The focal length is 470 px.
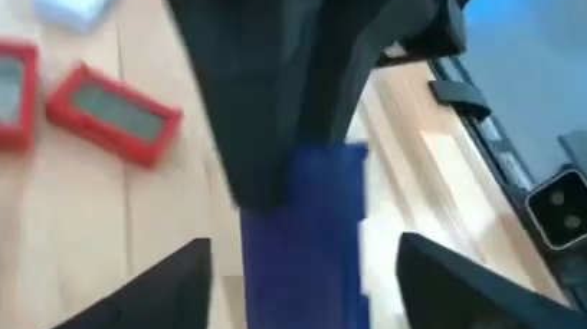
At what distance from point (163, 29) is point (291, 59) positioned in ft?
0.733

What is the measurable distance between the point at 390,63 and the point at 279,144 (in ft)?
0.384

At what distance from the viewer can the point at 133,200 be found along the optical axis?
22.3 cm

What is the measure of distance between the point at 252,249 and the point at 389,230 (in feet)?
0.553

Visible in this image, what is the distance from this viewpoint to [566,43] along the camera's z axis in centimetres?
314.5

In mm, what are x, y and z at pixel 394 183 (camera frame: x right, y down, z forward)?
(66, 12, 312)

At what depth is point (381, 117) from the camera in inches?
13.94

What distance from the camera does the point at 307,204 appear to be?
11.9cm

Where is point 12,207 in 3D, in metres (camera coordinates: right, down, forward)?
(-0.123, 0.019, 0.195)

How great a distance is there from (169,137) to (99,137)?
34mm

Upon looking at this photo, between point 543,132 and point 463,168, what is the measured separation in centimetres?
218.9

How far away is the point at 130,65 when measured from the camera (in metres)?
0.279

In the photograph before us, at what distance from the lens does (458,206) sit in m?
0.325

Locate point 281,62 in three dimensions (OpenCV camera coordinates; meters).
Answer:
(-0.003, -0.025, 0.114)

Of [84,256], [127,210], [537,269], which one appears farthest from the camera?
[537,269]

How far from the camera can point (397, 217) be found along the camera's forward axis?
11.55 inches

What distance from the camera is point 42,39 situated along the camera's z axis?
0.860 ft

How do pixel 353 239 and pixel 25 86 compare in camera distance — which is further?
pixel 25 86

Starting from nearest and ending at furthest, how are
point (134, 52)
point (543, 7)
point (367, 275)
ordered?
point (367, 275)
point (134, 52)
point (543, 7)

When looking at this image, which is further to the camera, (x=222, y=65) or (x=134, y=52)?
(x=134, y=52)

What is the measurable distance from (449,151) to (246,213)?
0.268 meters

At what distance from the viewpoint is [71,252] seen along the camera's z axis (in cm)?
19.5

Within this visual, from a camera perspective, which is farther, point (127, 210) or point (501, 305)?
point (127, 210)
